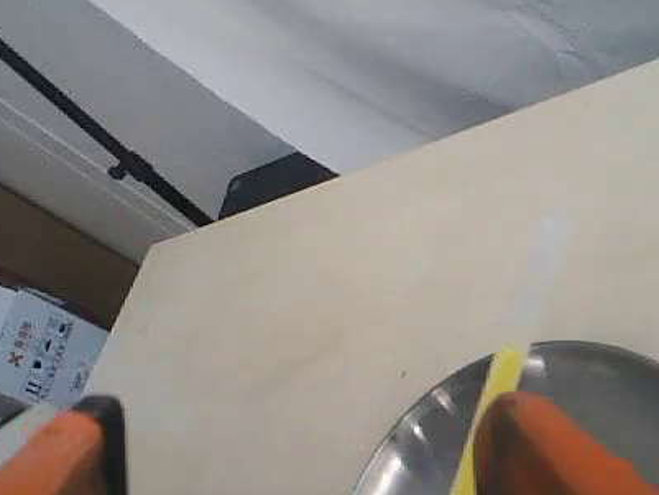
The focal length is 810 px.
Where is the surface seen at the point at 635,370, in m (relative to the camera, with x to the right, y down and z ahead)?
(0.160, 0.065, 0.431)

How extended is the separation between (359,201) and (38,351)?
39.03 inches

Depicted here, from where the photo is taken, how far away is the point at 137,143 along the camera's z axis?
1.47 metres

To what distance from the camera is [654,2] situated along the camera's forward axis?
2.237 ft

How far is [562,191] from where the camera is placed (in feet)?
1.85

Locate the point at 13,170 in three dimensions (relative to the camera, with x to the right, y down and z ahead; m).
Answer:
(-0.662, -0.162, 1.693)

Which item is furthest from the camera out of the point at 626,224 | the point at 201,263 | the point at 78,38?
the point at 78,38

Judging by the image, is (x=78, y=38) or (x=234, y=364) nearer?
(x=234, y=364)

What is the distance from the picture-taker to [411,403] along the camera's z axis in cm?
55.2

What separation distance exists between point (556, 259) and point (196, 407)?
14.26 inches

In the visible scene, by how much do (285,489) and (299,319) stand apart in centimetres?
15.6

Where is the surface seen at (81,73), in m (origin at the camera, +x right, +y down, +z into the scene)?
(-0.413, -0.290, 1.344)

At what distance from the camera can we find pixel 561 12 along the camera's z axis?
0.72 m

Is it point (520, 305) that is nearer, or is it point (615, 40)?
point (520, 305)

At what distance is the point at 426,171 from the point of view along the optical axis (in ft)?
2.26

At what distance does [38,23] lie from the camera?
126.9 cm

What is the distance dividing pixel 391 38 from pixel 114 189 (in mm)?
1002

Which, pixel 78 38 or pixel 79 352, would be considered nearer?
pixel 78 38

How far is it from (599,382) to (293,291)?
0.34 meters

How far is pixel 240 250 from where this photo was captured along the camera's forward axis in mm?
845

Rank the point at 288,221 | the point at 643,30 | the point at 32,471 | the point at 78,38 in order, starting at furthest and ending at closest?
the point at 78,38, the point at 288,221, the point at 643,30, the point at 32,471

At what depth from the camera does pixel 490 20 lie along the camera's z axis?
0.75 meters

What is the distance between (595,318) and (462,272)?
121mm
